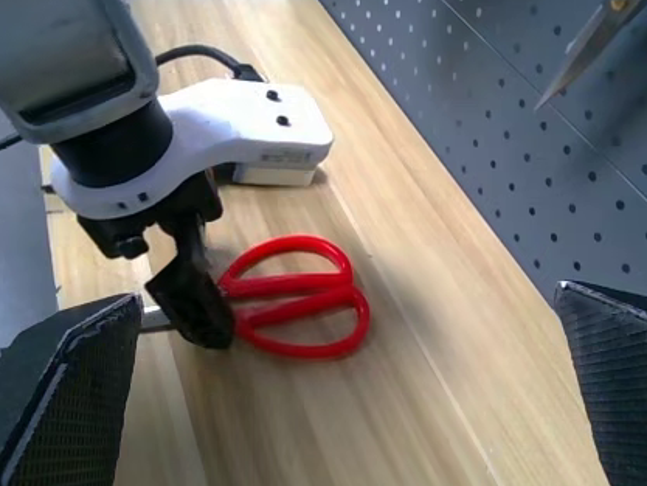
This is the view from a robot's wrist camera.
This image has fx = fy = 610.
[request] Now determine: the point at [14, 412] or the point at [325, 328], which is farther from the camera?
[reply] point at [325, 328]
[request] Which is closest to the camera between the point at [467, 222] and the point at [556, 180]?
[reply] point at [556, 180]
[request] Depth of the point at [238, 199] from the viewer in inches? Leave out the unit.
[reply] 16
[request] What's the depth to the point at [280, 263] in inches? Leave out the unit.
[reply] 15
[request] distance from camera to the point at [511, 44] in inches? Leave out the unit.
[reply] 16
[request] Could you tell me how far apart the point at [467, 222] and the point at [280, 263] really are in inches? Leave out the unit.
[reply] 6
